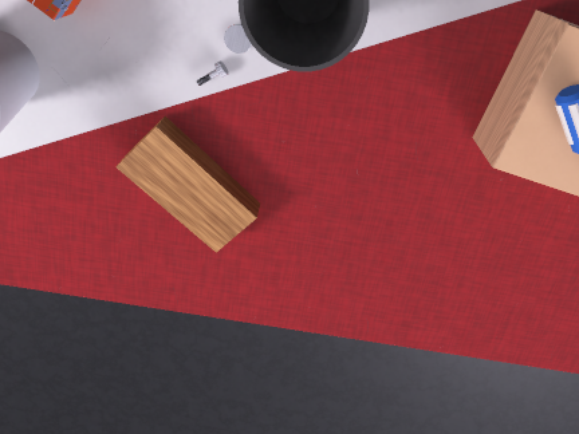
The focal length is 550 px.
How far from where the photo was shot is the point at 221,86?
0.427 metres

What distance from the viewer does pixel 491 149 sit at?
1.286ft

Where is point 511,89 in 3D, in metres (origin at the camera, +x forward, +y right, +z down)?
(0.387, 0.160, -0.093)

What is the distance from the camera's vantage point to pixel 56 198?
0.484m

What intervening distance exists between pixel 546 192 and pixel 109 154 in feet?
1.195

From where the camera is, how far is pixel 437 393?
5.612ft

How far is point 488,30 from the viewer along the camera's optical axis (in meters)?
0.393

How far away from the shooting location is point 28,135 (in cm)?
45.7

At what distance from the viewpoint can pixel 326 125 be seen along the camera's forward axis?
0.437 meters

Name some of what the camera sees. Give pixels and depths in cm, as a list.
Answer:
- block (189, 185): 44.2 cm
- bolt (215, 73): 41.3 cm
- coin (236, 39): 40.6 cm
- cup (303, 3): 38.9 cm

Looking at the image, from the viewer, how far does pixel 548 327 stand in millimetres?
521

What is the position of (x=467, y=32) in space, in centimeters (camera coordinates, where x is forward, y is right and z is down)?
(39.5, 13.1, -13.6)
